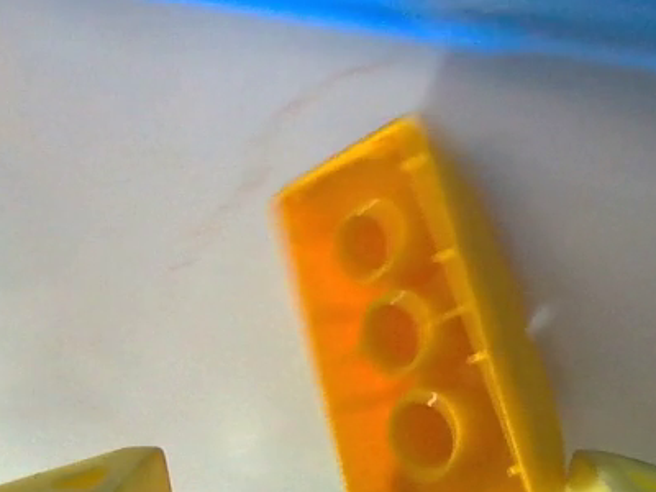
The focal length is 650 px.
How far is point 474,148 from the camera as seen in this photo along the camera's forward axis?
0.384ft

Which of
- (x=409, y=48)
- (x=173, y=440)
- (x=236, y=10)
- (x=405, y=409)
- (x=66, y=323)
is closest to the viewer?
(x=405, y=409)

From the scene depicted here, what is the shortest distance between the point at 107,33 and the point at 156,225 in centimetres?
5.3

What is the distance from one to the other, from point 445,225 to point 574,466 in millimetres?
39

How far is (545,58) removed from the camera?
109mm

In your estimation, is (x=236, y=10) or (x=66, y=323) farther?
(x=66, y=323)

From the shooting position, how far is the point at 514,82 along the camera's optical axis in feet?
0.368

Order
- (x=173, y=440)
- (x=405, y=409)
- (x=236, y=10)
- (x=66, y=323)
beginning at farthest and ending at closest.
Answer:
(x=66, y=323) > (x=173, y=440) > (x=236, y=10) > (x=405, y=409)

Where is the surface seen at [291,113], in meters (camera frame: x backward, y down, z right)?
(-0.139, -0.028, -0.008)

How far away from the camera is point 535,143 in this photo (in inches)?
4.36

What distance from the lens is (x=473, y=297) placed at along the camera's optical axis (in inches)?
3.68

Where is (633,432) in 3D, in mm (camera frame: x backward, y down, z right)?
(-104, 31, 51)

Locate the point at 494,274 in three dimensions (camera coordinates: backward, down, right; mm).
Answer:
(-106, 5, 28)

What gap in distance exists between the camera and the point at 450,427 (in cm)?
9.5

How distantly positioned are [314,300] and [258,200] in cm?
4.5

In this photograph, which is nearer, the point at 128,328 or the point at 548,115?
the point at 548,115

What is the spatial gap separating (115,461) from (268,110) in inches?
3.26

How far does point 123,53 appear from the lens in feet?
0.552

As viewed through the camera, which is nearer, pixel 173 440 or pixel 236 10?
pixel 236 10

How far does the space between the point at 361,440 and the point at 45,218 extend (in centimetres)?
13.0

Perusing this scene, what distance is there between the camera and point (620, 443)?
105 mm

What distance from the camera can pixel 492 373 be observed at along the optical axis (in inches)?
3.60

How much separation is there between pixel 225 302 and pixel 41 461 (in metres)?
0.095
